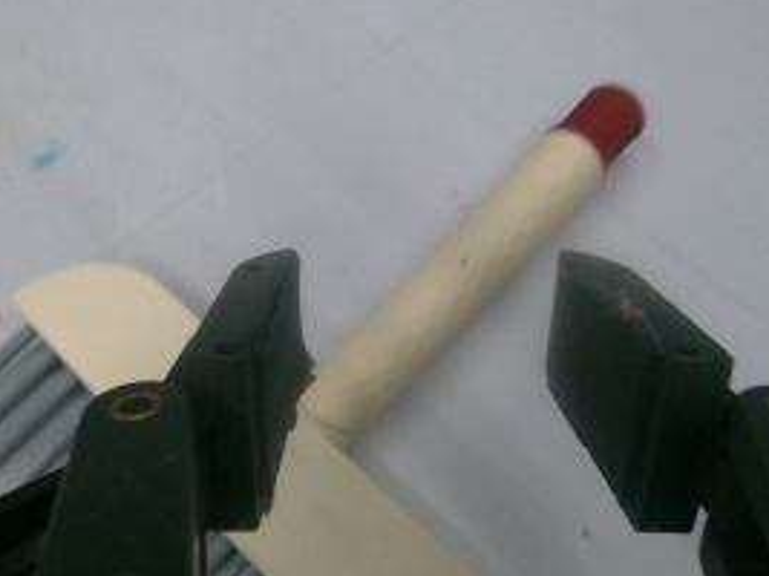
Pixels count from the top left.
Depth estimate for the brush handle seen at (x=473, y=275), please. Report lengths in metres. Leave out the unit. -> 0.171
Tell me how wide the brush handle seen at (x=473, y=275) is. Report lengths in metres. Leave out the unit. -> 0.021
